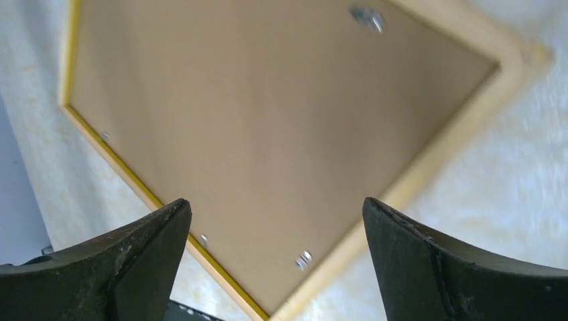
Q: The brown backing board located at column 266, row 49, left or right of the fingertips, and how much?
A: 11 millimeters to the left or so.
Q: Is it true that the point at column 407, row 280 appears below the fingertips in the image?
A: Yes.
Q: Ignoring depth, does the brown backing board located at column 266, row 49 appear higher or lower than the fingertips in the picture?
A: The brown backing board located at column 266, row 49 is higher in the picture.
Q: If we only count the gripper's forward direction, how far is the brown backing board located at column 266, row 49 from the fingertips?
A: Roughly 154 millimeters ahead of the tips.
